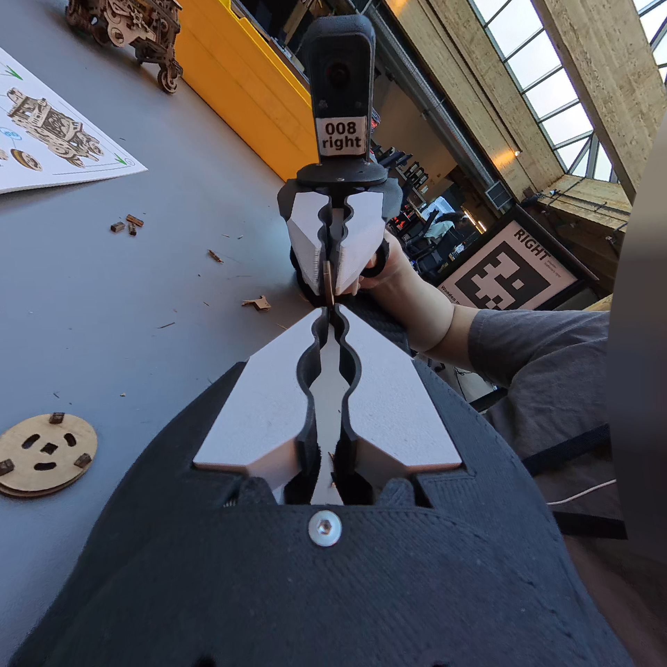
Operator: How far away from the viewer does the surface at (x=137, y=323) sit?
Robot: 5.6 inches
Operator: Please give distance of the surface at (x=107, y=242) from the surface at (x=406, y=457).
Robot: 7.4 inches
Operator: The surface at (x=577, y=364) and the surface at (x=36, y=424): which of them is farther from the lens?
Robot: the surface at (x=577, y=364)
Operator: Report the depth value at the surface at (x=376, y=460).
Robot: 2.6 inches
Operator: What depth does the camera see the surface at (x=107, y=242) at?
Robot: 6.2 inches
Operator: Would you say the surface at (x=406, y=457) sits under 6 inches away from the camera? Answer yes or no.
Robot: yes
